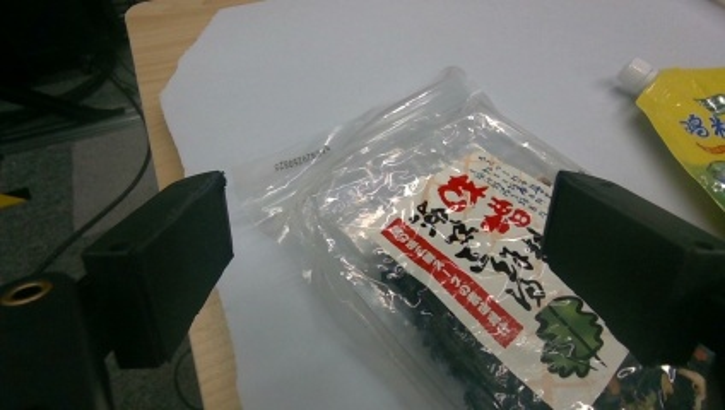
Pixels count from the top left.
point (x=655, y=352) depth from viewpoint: 68 millimeters
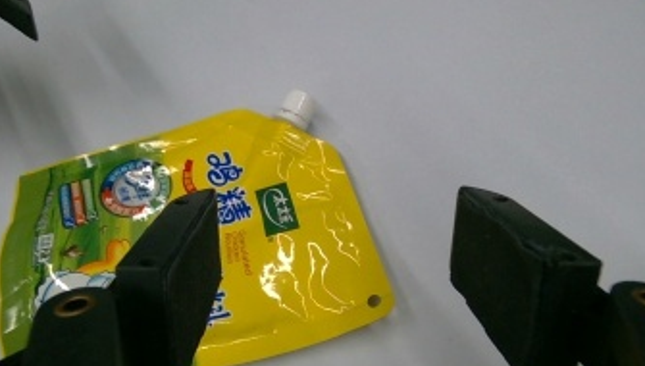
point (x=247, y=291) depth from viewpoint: 212 millimeters
